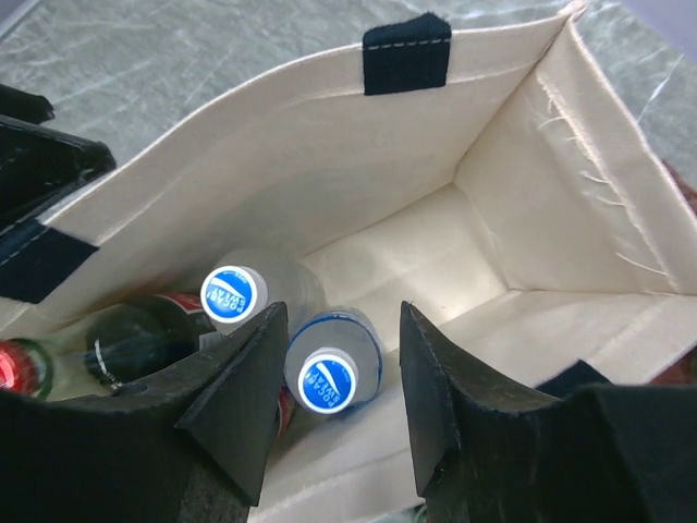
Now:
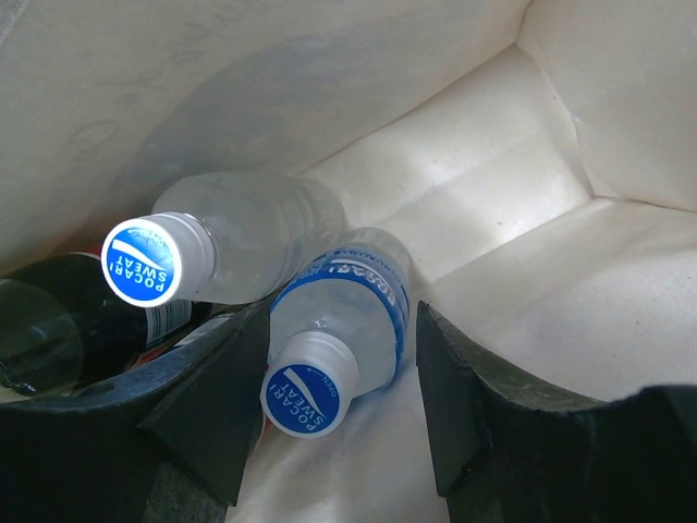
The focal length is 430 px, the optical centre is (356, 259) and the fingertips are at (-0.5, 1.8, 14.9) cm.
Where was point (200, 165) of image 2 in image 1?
[234, 244]
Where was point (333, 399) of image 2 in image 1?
[347, 384]
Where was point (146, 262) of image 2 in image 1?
[233, 292]
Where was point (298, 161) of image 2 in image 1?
[295, 250]
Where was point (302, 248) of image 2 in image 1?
[305, 310]
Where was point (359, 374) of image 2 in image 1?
[359, 379]
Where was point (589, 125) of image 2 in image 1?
[502, 239]
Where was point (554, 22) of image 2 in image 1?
[477, 173]
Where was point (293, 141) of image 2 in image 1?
[296, 234]
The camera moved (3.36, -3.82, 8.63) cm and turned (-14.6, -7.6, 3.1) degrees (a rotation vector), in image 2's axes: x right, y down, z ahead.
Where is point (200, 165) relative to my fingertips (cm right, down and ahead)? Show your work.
Same point in image 1: (234, 244)
Lens distortion: small
Without the rotation = (234, 244) rotated by (14.6, 7.6, -3.1) degrees = (287, 138)
Shift in x = 287 - 200 = 87 px
Pixels from centre = 287 - 356 = -69 px
Depth = (focal length × move right - pixels from centre × move ahead) / shift = (430 × 3.36 - (-69) × 8.63) / 87 = (1444.8 - (-595.47)) / 87 = 2040.27 / 87 = 23.5 cm
Right of the camera = (x - centre x) × depth / focal length = (200 - 356) × 23.5 / 430 = -8.5 cm
Down from the camera = (y - centre y) × depth / focal length = (165 - 259) × 23.5 / 430 = -5.1 cm
From the fingertips = (right, down, depth) - fingertips = (-8.5, -5.1, 23.5) - (-0.5, 1.8, 14.9) = (-8.0, -6.9, 8.6) cm
Would the fingertips close on that exact spot? no
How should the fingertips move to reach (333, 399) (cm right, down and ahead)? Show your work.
Same point in image 1: (347, 384)
Lens distortion: small
Without the rotation = (347, 384) rotated by (14.6, 7.6, -3.1) degrees = (407, 270)
Shift in y = 270 - 399 = -129 px
Pixels from centre = 270 - 259 = 11 px
Depth = (focal length × move down - pixels from centre × move ahead) / shift = (430 × (-3.82) - 11 × 8.63) / (-129) = (-1642.6 - 94.93) / (-129) = -1737.53 / (-129) = 13.5 cm
Right of the camera = (x - centre x) × depth / focal length = (333 - 356) × 13.5 / 430 = -0.7 cm
Down from the camera = (y - centre y) × depth / focal length = (399 - 259) × 13.5 / 430 = 4.4 cm
From the fingertips = (right, down, depth) - fingertips = (-0.7, 4.4, 13.5) - (-0.5, 1.8, 14.9) = (-0.2, 2.6, -1.4) cm
Would the fingertips close on that exact spot? maybe
